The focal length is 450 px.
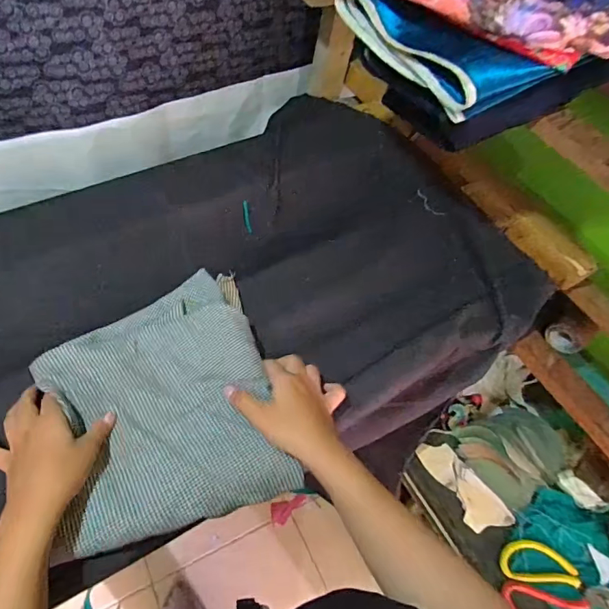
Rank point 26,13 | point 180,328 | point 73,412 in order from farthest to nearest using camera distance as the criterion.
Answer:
point 26,13 → point 180,328 → point 73,412

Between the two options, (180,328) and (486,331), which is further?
(486,331)

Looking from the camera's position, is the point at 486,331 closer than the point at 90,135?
Yes

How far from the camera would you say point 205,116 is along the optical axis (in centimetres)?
87.7

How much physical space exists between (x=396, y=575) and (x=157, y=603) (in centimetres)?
99.8

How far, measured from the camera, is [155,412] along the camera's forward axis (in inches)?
18.16

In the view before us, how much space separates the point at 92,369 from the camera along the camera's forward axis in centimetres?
46.0

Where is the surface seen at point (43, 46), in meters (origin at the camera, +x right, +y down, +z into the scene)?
(-0.387, -0.381, 0.608)

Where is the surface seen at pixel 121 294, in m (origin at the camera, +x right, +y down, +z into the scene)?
(-0.241, -0.012, 0.559)

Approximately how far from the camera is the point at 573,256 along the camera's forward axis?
2.291 ft

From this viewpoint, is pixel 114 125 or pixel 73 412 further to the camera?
pixel 114 125

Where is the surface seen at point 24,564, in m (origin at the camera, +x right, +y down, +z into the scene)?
(-0.217, 0.200, 0.323)

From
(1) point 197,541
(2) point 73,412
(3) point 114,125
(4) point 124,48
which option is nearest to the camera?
(2) point 73,412

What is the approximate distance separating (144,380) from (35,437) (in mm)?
119

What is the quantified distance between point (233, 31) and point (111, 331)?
23.40 inches

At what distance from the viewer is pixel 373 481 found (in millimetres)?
419

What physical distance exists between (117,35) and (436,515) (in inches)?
35.26

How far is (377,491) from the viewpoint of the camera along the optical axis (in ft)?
1.354

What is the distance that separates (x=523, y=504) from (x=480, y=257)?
1.282ft

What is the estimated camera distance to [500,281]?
0.636 meters

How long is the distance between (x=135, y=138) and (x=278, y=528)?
41.21 inches

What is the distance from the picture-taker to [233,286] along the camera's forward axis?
563 millimetres

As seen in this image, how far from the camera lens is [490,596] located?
37.8 cm
